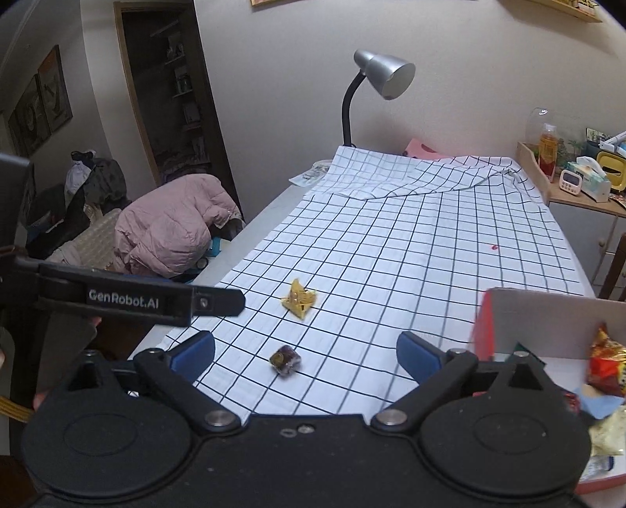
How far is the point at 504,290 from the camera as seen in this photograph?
269 millimetres

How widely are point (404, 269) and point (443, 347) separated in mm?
175

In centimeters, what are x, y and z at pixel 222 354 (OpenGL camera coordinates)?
(-12.6, -13.1, -40.4)

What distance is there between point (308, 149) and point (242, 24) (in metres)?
0.638

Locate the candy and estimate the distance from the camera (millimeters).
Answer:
(286,360), 354 millimeters

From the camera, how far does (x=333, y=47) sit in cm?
84.7

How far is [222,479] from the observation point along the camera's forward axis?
0.039m

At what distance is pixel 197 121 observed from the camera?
2790 mm

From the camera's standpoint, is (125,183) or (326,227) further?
(125,183)

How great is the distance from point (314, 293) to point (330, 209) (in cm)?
31.6

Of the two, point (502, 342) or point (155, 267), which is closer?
point (502, 342)

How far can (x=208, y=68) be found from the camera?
104.4 centimetres

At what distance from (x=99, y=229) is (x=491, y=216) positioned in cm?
198.0

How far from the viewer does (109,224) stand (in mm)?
1561

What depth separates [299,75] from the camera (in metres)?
0.956

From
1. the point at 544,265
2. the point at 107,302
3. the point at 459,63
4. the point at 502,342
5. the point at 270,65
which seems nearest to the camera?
the point at 107,302

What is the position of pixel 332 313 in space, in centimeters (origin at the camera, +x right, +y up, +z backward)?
(3.8, -7.2, -44.1)

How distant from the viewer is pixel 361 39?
31.25 inches

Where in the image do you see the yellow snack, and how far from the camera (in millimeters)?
(299,299), 436 millimeters
